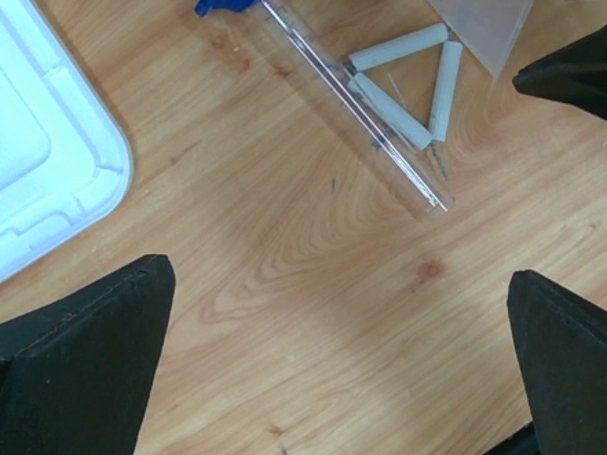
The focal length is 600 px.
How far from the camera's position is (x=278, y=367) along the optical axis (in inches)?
13.84

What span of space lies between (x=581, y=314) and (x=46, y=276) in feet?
1.004

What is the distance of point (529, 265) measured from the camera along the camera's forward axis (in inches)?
13.53

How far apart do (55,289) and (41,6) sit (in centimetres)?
15.5

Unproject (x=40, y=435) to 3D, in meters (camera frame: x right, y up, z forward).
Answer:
(-0.039, -0.030, 0.091)

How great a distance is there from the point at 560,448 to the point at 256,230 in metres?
0.244

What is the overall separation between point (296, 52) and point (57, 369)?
25.9 centimetres

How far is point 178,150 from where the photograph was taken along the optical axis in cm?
33.2

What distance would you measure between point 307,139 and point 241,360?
133 millimetres

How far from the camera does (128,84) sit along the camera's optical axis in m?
0.326

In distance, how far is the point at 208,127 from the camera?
33.0 cm

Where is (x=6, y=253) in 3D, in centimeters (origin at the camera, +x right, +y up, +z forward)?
(-16.2, -1.4, 33.5)

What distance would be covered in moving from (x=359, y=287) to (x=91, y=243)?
153mm

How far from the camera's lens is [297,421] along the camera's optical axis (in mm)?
356

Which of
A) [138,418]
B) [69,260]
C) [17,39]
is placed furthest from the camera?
[69,260]

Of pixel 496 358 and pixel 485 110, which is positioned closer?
pixel 485 110

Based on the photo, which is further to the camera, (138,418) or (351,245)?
(351,245)

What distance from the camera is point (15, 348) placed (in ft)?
0.295

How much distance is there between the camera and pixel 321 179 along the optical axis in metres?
0.335

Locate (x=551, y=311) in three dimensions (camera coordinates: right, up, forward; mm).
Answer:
(49, -17, 116)

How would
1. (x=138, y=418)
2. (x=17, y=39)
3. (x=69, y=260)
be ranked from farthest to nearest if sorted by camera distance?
(x=69, y=260)
(x=17, y=39)
(x=138, y=418)

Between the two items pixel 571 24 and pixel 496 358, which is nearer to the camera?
pixel 571 24

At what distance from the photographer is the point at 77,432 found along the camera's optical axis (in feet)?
0.339
